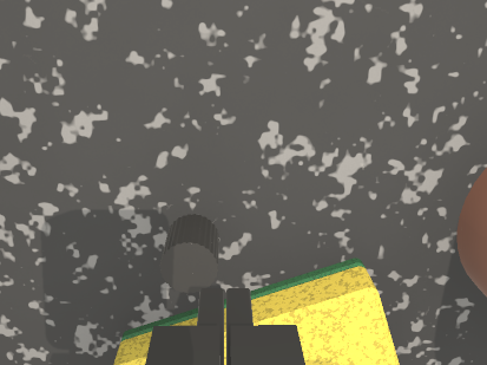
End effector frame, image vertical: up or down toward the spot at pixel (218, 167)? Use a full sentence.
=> For the jaws to point directly at the spot at pixel (218, 167), the camera frame direction is up.
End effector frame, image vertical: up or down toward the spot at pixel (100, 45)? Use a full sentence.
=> For the jaws to point directly at the spot at pixel (100, 45), the camera frame direction is up.
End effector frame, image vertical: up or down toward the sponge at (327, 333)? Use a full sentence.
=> For the jaws to point directly at the sponge at (327, 333), the camera frame direction is down.
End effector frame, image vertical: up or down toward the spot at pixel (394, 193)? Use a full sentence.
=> For the jaws to point directly at the spot at pixel (394, 193), the camera frame direction is up.
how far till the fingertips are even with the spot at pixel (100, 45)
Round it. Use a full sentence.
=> The forward distance from the fingertips along the gripper's axis to the spot at pixel (100, 45) is 0.05 metres.
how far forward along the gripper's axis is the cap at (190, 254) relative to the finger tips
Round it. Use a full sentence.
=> In the pointing direction, the distance still to close between the jaws and the cap at (190, 254) is 0.03 metres.
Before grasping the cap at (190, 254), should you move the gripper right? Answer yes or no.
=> No.
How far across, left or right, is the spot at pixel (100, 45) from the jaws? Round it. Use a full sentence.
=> The lateral move that lines the hand up with the spot at pixel (100, 45) is 0.04 metres left.
